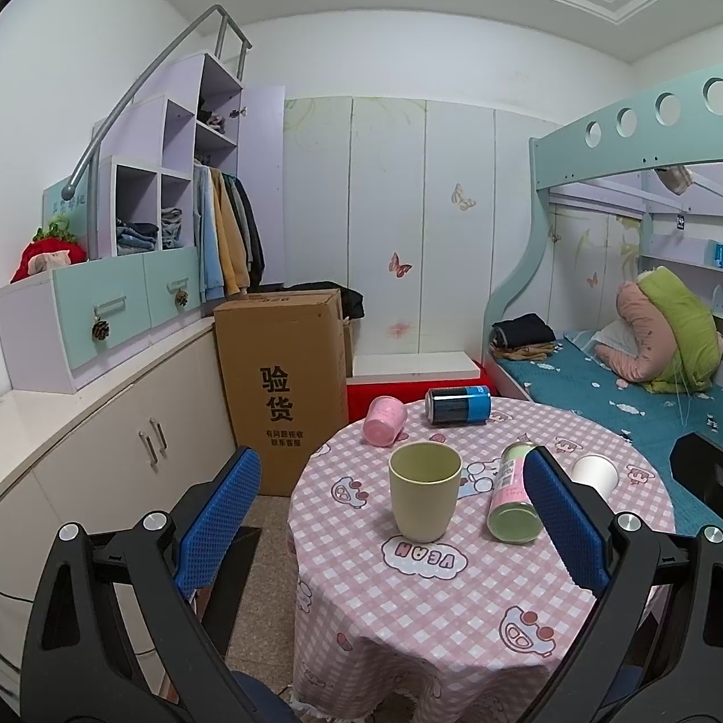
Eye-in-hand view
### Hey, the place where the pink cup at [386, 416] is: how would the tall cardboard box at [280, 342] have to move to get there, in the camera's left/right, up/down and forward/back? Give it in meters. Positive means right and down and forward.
(+0.374, +0.137, -0.596)

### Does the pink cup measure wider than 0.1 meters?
no

